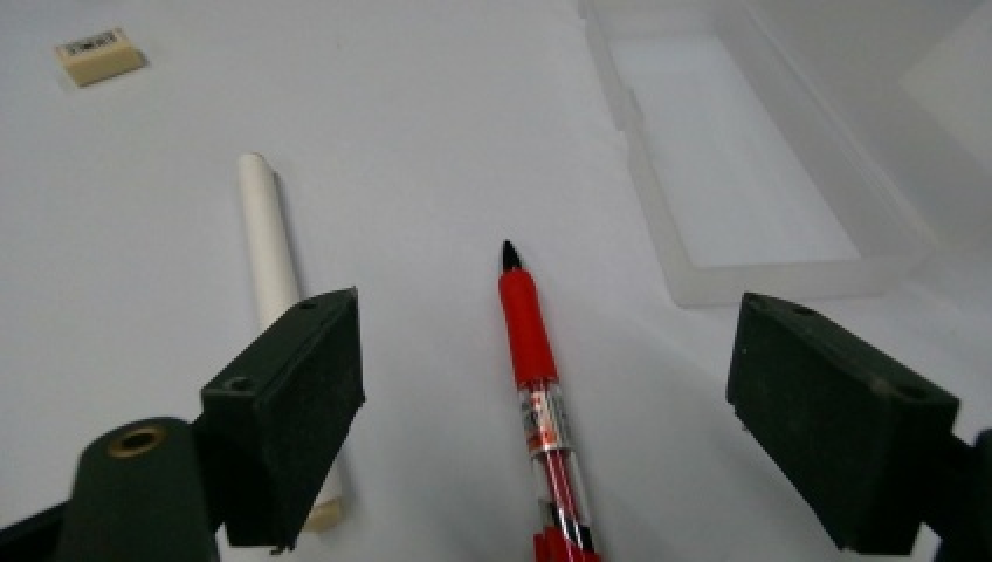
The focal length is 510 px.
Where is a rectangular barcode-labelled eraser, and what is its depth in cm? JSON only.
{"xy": [101, 55], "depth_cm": 25.5}
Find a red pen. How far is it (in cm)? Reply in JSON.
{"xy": [567, 539], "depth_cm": 11.5}
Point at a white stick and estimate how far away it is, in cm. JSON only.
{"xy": [277, 289], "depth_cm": 16.4}
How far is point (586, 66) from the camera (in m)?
0.249
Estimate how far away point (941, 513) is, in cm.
6.2
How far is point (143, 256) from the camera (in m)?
0.184
